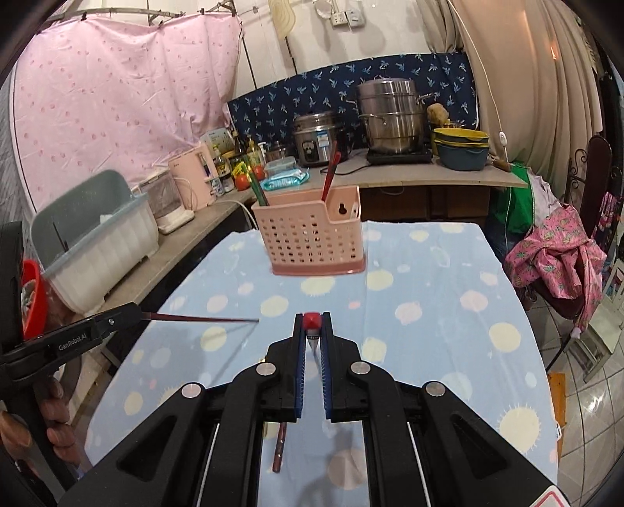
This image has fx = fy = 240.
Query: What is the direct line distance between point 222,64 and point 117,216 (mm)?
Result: roughly 1199 mm
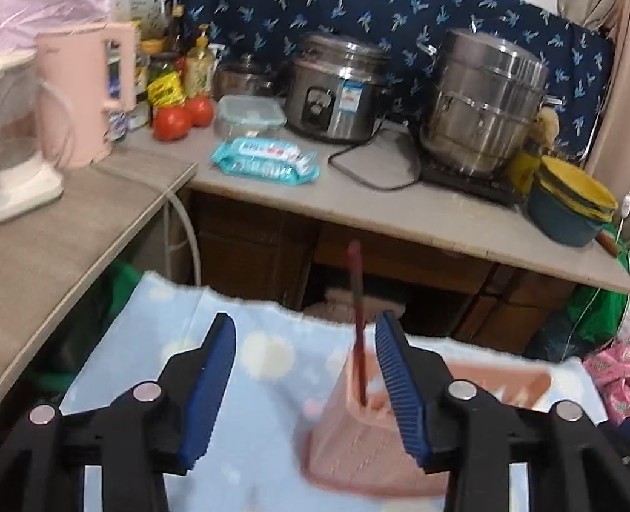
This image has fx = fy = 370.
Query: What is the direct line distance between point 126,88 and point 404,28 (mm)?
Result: roughly 814 mm
